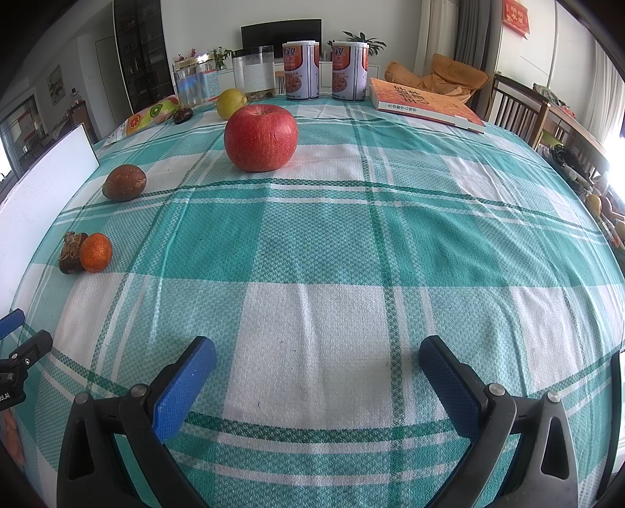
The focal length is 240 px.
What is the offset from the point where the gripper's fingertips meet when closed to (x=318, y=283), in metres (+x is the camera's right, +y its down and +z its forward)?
(0.000, -0.028, 0.002)

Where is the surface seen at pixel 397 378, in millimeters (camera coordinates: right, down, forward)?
(38, 51, 100)

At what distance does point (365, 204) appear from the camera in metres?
0.172

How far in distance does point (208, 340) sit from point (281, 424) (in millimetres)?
50

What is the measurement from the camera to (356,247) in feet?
0.481

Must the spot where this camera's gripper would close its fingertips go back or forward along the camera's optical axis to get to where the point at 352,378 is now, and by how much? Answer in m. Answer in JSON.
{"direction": "back", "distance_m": 0.029}

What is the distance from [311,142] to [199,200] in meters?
0.138

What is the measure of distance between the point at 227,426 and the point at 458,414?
94mm

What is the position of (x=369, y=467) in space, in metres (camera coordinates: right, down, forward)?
(0.023, 0.085, 0.075)

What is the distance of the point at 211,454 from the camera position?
76 mm

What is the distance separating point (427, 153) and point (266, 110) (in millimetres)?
176

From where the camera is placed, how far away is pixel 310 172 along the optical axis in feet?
0.636

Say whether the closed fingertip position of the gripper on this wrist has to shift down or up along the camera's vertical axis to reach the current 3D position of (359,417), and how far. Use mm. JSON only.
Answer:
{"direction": "down", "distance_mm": 28}

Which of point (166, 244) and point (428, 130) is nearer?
point (166, 244)

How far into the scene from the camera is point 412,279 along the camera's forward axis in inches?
5.23

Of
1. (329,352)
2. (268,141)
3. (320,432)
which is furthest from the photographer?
(268,141)

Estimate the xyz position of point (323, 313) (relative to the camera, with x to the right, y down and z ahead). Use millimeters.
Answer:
(4, 23, 121)

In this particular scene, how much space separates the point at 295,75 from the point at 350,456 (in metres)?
0.482

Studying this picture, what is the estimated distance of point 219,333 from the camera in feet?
0.372

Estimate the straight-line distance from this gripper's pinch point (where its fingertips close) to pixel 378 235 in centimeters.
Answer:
7.5

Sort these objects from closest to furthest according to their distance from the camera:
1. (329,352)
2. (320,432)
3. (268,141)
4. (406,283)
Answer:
(320,432)
(329,352)
(406,283)
(268,141)

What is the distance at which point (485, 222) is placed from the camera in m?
0.163

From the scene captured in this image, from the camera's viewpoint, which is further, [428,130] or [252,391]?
[428,130]

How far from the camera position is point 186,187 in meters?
0.191

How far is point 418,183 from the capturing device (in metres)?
0.192

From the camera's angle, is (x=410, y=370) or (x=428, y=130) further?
(x=428, y=130)

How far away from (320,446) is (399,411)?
3.8 centimetres
